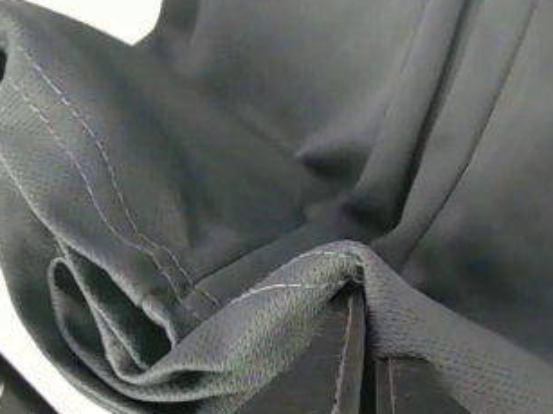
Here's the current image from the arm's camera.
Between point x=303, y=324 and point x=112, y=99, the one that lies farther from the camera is point x=112, y=99.
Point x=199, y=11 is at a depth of eleven inches.
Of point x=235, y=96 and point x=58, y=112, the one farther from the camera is point x=235, y=96.
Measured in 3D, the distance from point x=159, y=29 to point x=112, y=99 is five inches.
